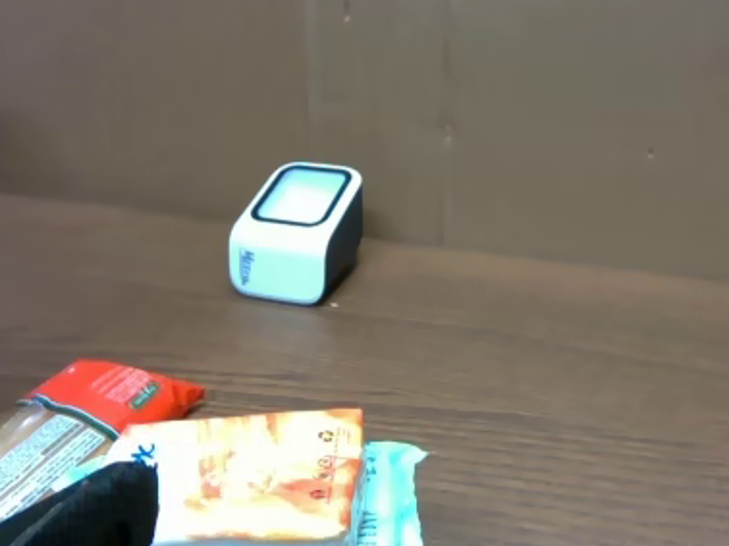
For the white barcode scanner located at (297, 230), the width is 11 centimeters.
The white barcode scanner located at (297, 230) has a depth from the camera of 52 centimeters.
